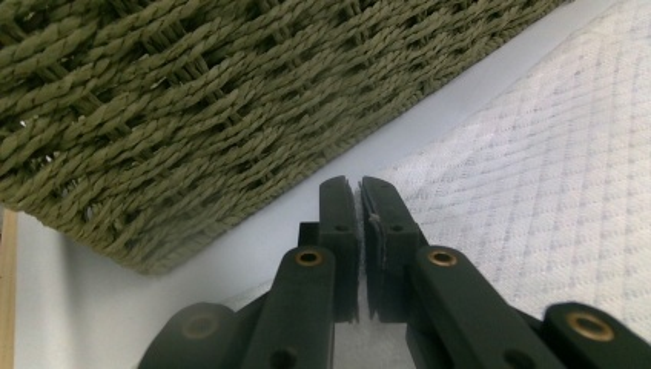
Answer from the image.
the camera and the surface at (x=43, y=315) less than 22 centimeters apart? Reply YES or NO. YES.
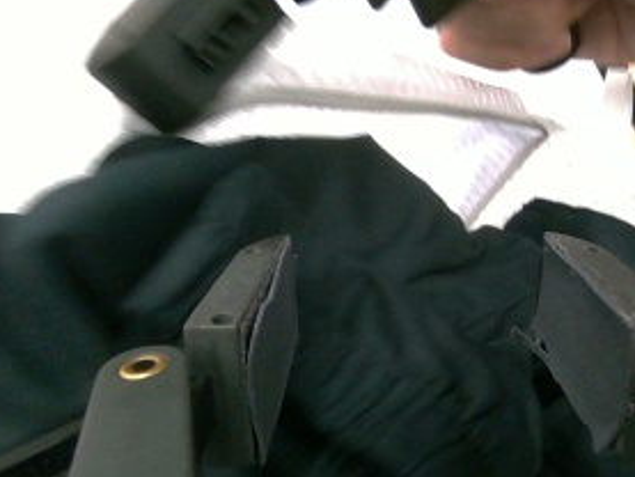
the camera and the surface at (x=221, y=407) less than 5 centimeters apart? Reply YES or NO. NO.
